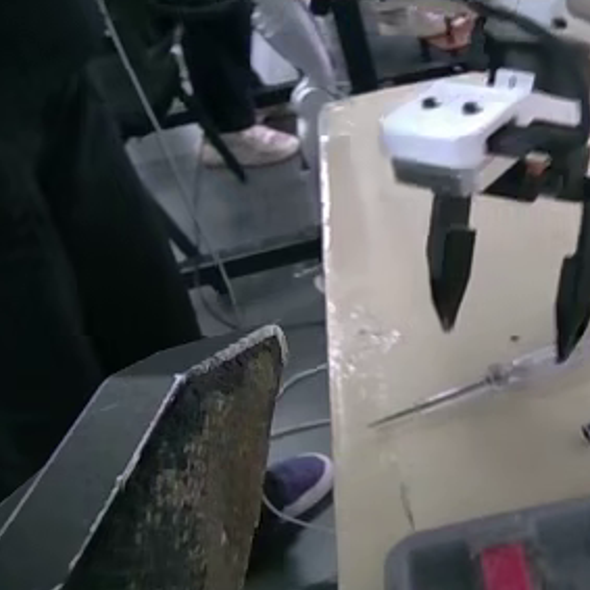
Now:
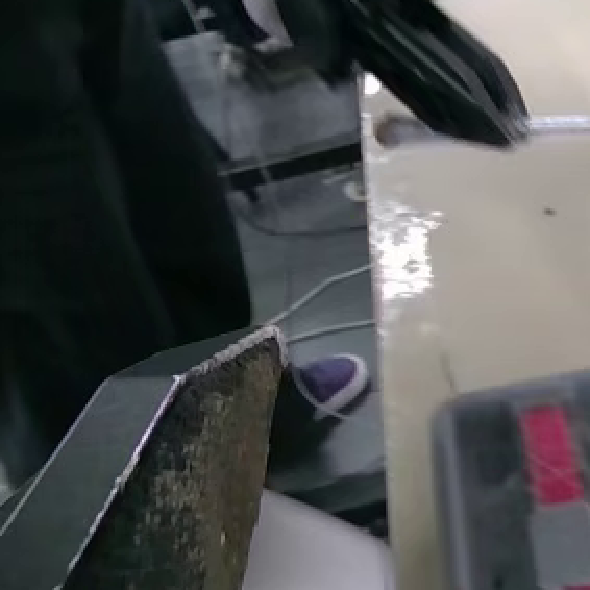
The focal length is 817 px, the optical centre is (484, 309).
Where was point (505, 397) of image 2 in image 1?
[464, 535]
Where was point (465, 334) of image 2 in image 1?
[424, 462]
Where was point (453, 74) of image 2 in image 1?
moved
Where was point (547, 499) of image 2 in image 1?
out of view
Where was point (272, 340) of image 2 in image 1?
on the gripper
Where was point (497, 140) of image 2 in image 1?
moved
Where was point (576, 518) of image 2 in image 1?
out of view
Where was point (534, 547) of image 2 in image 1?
out of view
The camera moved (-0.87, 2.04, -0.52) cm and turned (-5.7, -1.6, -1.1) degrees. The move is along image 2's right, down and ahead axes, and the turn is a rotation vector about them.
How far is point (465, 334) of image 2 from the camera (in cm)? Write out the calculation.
Match in image 1: (424, 462)
Lens distortion: small
With the camera's turn undone = (424, 462) rotated by (5.7, 1.6, 1.1) degrees = (445, 378)
Shift in y = 378 - 334 = 44 px
Pixels from centre = 378 - 309 = 69 px
Depth = (focal length * move down - pixels from centre * move ahead) / shift = (817 * 2.04 - 69 * (-0.52)) / 44 = (1666.68 - (-35.88)) / 44 = 1702.56 / 44 = 38.7 cm
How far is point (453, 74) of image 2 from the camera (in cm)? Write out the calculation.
Match in image 1: it moved, so can't triangulate
Depth by eye ≈ 30.3 cm
